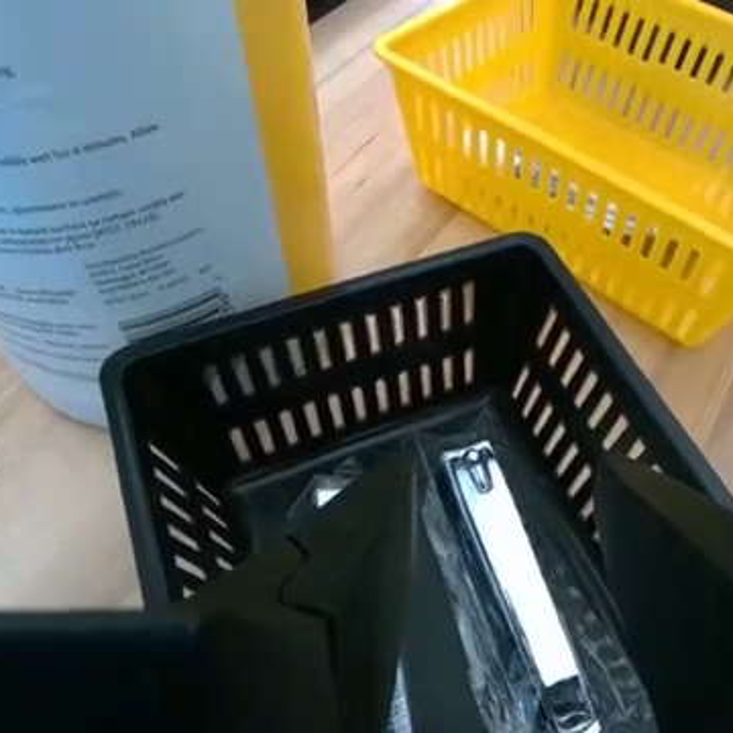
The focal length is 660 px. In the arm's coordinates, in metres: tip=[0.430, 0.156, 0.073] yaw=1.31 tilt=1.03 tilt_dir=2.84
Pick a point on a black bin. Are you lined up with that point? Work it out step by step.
Black bin: pixel (402, 398)
Going straight down, the gripper lands at: (473, 622)
Error right in the picture ≈ -0.020 m
Error up in the picture ≈ 0.065 m
Picture right, in the arm's axes = (cos(yaw), sin(yaw)) = (cos(1.31), sin(1.31)) = (0.258, 0.966)
Picture up, in the arm's axes = (-sin(yaw), cos(yaw)) = (-0.966, 0.258)
Move = error right · picture right + error up · picture up = -0.020 · (0.258, 0.966) + 0.065 · (-0.966, 0.258) = (-0.068, -0.003) m
Goal = tip + move = (0.430, 0.156) + (-0.068, -0.003) = (0.362, 0.153) m
Length of the move = √((-0.068)² + (-0.003)²) = 0.068 m
Lined up (within 0.02 m)? 0.068 ≥ 0.02, so no
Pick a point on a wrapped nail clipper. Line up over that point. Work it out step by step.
Wrapped nail clipper: pixel (510, 591)
Going straight down, the gripper lands at: (473, 622)
Error right in the picture ≈ 0.009 m
Error up in the picture ≈ 0.006 m
Picture right, in the arm's axes = (cos(yaw), sin(yaw)) = (cos(1.31), sin(1.31)) = (0.258, 0.966)
Picture up, in the arm's axes = (-sin(yaw), cos(yaw)) = (-0.966, 0.258)
Move = error right · picture right + error up · picture up = 0.009 · (0.258, 0.966) + 0.006 · (-0.966, 0.258) = (-0.003, 0.010) m
Goal = tip + move = (0.430, 0.156) + (-0.003, 0.010) = (0.427, 0.166) m
Length of the move = √((-0.003)² + 0.010²) = 0.010 m
Lined up already (within 0.02 m)? 0.010 < 0.02, so yes
